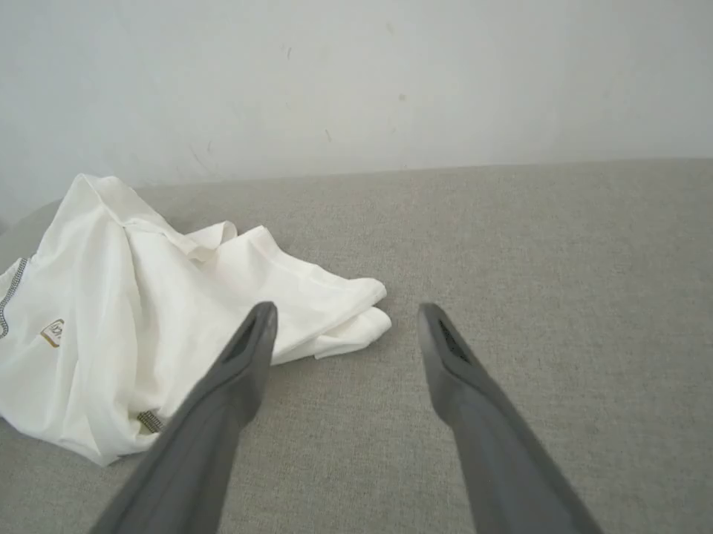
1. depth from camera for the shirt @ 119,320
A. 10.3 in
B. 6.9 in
A
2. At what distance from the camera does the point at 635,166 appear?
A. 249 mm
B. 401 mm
B
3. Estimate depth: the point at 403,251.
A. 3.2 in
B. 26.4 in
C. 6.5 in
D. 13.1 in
D
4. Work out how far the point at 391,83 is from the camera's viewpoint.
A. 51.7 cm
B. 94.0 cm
A
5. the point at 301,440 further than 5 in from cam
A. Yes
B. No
A
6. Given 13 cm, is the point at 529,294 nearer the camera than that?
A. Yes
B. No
B
